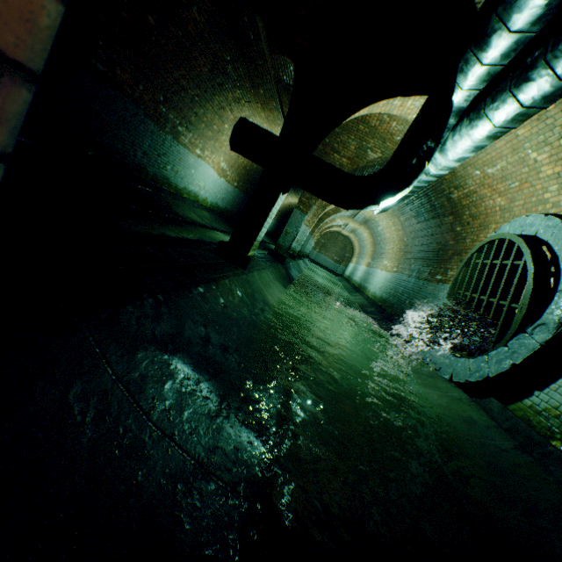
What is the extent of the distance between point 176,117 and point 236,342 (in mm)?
8809

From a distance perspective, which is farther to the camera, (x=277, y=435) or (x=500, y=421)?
(x=500, y=421)

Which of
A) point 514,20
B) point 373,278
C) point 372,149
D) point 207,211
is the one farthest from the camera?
point 373,278

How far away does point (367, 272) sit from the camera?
1947 cm

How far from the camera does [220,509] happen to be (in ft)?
4.02

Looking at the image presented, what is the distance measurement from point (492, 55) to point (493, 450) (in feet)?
15.2

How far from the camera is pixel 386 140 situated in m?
7.45

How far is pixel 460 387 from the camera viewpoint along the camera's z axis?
16.8ft

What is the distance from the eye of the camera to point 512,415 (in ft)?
12.8

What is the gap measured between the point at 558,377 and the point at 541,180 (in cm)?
339

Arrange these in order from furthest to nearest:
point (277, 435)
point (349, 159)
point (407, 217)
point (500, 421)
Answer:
point (407, 217), point (349, 159), point (500, 421), point (277, 435)

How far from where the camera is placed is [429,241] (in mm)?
10148

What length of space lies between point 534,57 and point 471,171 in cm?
416

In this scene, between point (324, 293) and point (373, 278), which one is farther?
point (373, 278)

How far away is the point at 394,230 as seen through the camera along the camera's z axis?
14.4 meters

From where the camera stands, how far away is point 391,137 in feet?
23.8

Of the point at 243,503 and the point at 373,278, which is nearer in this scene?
the point at 243,503

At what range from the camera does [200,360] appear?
2.04 metres

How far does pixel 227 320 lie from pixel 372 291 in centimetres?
1367

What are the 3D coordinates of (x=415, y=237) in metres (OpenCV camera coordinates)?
(5.56, -1.79, 11.59)

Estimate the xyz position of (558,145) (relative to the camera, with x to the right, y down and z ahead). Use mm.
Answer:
(4310, -2110, 4371)

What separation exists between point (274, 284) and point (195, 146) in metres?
7.42

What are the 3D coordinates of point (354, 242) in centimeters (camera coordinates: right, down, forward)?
(792, -412, 3034)
